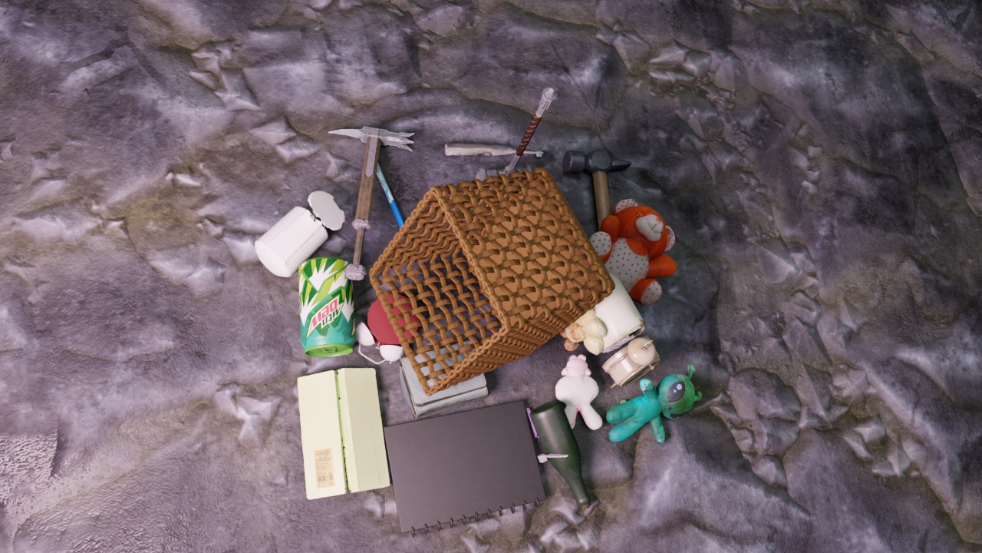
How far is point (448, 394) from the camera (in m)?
1.103
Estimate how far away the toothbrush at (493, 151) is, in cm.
129.7
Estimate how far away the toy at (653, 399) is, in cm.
118.3
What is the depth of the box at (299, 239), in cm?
113.7
